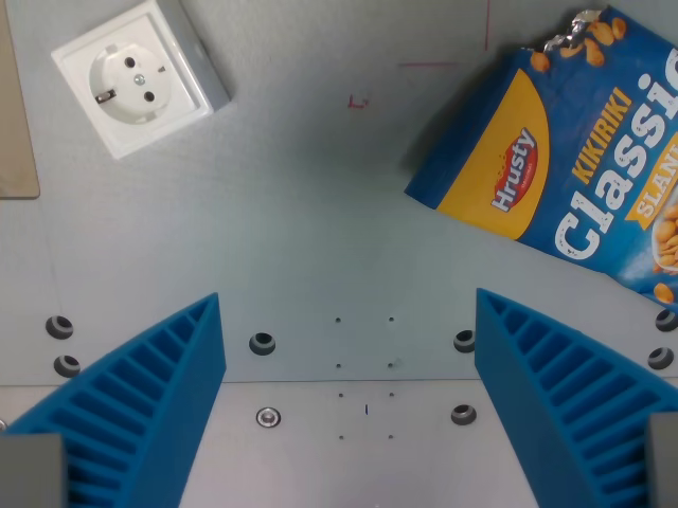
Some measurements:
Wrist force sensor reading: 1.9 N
Question: the depth at point [79, 298]?
Answer: About 0.425 m.

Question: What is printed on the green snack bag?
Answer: The bag is blue and yellow; it says "Hrusty Kikiriki Classic"

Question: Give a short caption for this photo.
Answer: Robot gripper above a workbench

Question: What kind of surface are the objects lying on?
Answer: They are lying on a smooth grey surface with several holes in it.

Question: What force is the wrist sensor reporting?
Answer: The wrist sensor is reporting a force of 1.9 N.

Question: Tell me how far it is between the snack bag at [561, 159] and point [79, 298].
Answer: About 0.312 m.

